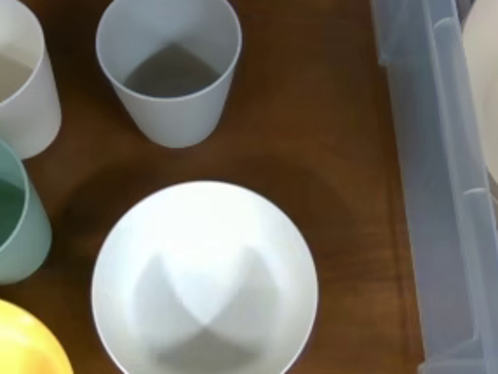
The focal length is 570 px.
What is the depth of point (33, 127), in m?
0.329
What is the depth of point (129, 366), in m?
0.299
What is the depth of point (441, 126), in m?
0.251
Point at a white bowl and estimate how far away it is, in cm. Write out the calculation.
Location: (206, 293)
Edges: (93, 293), (317, 293)
Span in the image = 317 - 93 = 224 px
True span: about 12.2 cm
Distance = focal length * true span / span in the image = 570 * 12.2 / 224 = 31.0 cm
